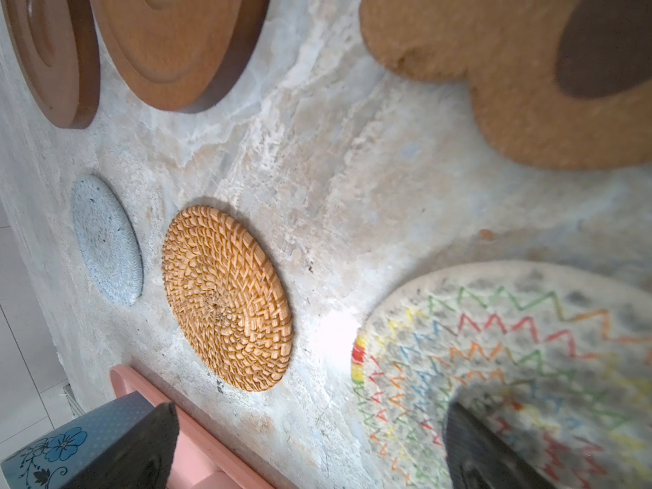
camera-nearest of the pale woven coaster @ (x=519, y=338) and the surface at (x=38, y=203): The pale woven coaster @ (x=519, y=338).
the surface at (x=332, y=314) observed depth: 11.9 centimeters.
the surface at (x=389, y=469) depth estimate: 11.6 centimeters.
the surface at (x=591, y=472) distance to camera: 7.9 centimeters.
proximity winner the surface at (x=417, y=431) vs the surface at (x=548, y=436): The surface at (x=548, y=436).
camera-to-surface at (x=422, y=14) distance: 7.2 centimeters.
